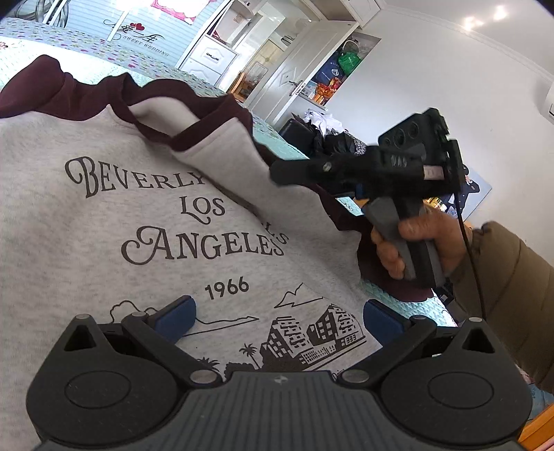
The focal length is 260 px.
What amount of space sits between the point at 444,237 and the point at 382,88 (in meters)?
2.422

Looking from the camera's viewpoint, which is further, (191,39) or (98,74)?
(191,39)

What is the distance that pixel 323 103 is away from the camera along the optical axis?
8.034ft

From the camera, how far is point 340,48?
7.271 ft

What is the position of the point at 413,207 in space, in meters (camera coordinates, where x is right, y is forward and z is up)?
(0.114, 0.203, 0.027)

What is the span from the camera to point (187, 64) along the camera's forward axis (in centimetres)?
173.3

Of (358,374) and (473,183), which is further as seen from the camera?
(473,183)

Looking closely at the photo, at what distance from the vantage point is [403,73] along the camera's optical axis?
6.105 feet

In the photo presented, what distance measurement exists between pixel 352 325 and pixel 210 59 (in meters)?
2.401

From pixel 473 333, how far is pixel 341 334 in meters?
0.115

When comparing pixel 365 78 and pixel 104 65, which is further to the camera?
pixel 365 78

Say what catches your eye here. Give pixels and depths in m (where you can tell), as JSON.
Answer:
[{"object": "wardrobe", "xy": [312, 79], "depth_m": 2.405}, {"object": "olive sleeve", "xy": [509, 287]}]

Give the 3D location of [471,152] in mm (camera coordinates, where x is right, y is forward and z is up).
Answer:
(1432, 1486, 652)

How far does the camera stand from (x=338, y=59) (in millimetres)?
2249

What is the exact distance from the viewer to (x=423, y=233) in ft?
0.668

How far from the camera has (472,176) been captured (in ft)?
4.868

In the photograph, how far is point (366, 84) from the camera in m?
2.128

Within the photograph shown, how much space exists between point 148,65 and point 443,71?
7.462 feet
